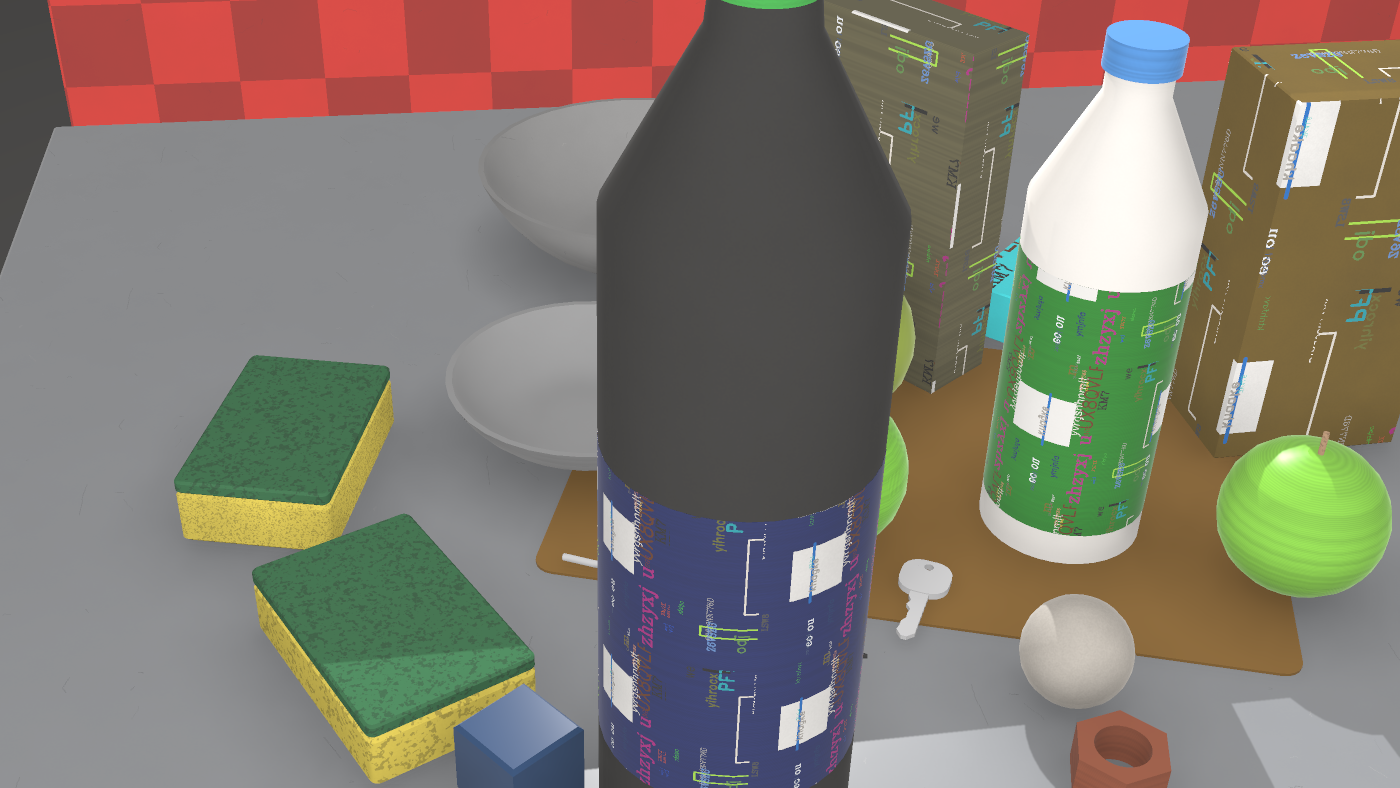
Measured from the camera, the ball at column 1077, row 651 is 0.606 m away.
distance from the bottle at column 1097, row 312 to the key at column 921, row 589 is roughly 0.135 m
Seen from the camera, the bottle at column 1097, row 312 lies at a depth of 0.636 m.
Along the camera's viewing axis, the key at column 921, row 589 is 0.681 m out.
